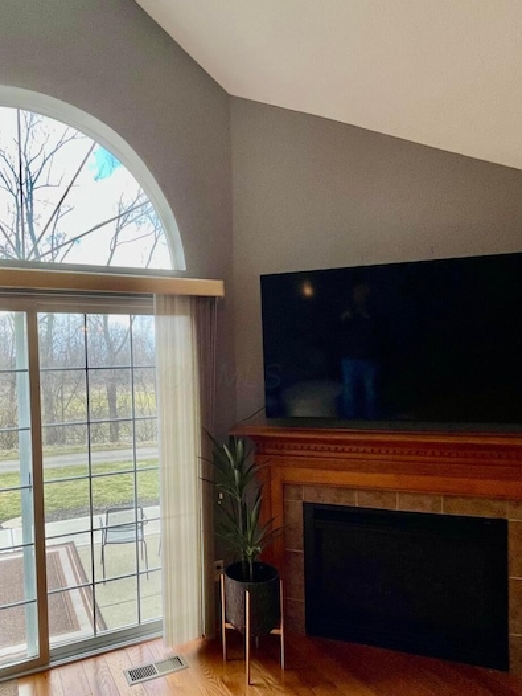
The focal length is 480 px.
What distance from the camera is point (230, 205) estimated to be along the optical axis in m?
3.07

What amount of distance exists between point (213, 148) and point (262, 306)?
1.04 meters

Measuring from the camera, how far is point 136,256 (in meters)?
2.78

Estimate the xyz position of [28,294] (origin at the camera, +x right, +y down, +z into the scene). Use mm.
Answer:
(-1208, -272, 2354)

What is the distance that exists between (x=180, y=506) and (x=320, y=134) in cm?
230

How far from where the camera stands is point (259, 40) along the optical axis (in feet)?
8.03

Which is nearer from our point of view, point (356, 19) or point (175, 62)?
point (356, 19)

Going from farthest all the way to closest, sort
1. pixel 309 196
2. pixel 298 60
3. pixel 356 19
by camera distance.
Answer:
pixel 309 196 → pixel 298 60 → pixel 356 19

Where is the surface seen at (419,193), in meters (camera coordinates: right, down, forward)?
(0.83, -0.82, 2.78)

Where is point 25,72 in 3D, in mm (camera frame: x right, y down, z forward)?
(-1205, -1391, 2381)

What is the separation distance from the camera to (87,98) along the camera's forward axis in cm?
256

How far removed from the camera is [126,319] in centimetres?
271

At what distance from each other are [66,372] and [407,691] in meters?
2.37

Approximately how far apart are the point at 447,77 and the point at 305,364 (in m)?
1.43

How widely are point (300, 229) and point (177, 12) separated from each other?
1.30 m

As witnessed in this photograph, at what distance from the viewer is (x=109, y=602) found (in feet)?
8.68

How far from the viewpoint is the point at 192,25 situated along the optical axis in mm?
2626

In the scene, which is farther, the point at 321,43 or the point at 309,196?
the point at 309,196

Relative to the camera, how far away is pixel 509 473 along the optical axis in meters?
2.56

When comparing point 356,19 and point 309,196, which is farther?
point 309,196

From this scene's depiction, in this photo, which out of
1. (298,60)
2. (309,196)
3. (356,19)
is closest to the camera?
(356,19)

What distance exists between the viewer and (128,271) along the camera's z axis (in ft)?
8.73

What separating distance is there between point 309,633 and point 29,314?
2445mm
